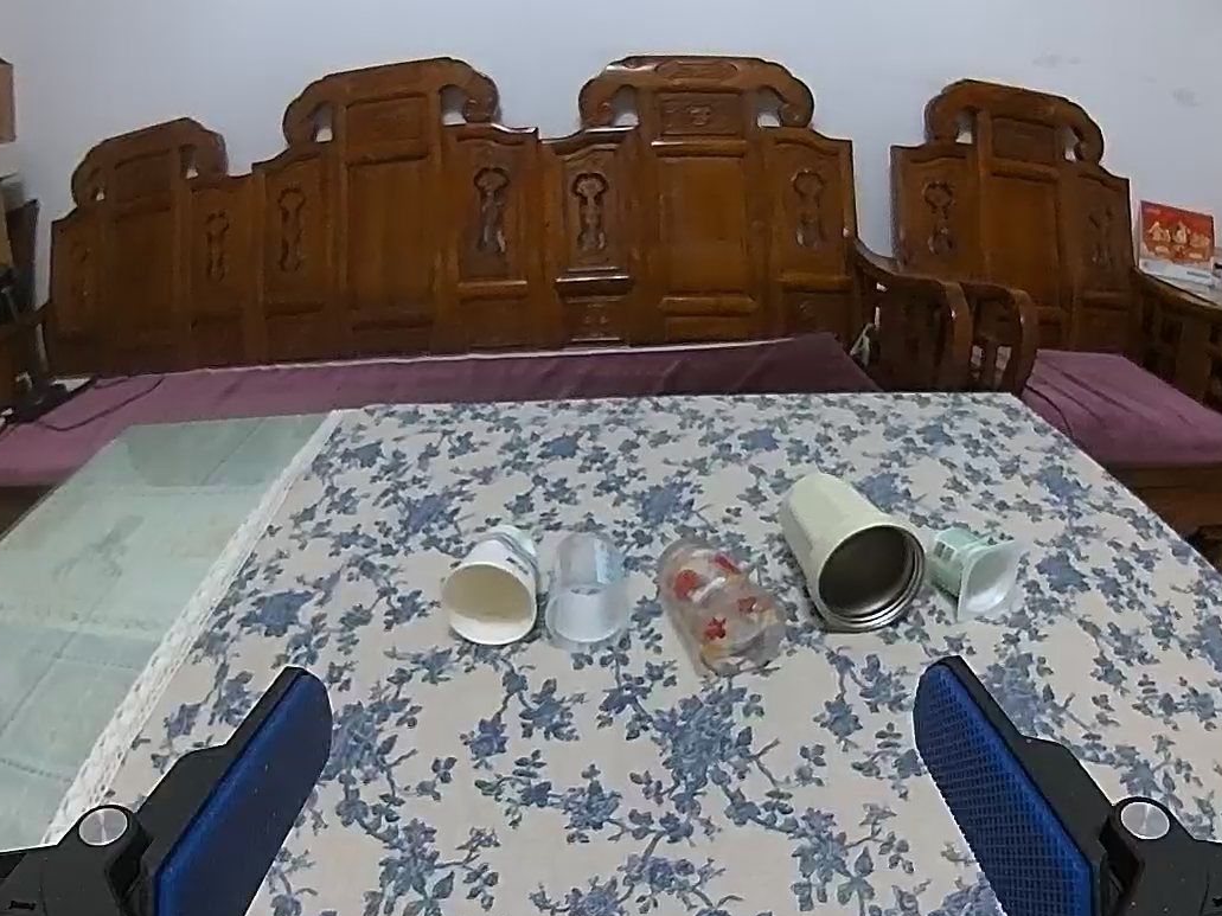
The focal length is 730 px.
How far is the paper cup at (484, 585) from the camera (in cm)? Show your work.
True size ~ 7.1 cm
Edges: (442, 585), (538, 585)
Size in pixels = 538 - 442 = 96 px
Depth = focal length * true size / size in pixels = 730 * 7.1 / 96 = 54.0 cm
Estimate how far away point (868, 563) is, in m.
0.549
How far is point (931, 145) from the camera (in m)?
1.490
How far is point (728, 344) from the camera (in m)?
1.552
